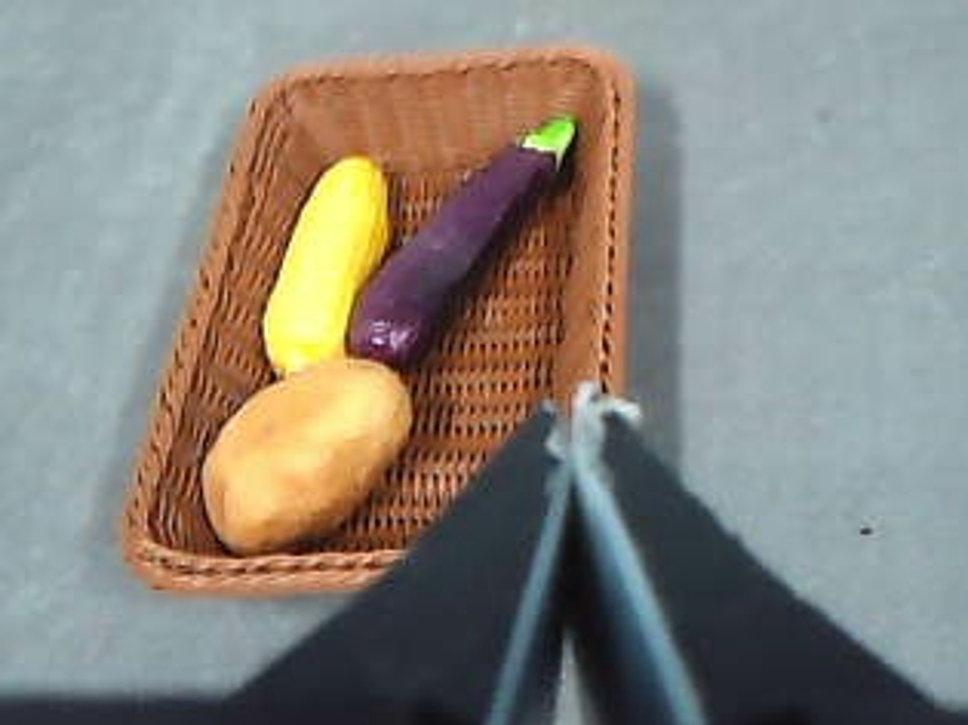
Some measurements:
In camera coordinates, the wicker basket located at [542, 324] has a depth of 63.9 centimeters.
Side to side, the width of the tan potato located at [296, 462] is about 6.0 centimeters.
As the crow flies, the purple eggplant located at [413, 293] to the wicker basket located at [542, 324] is 6.9 centimeters.
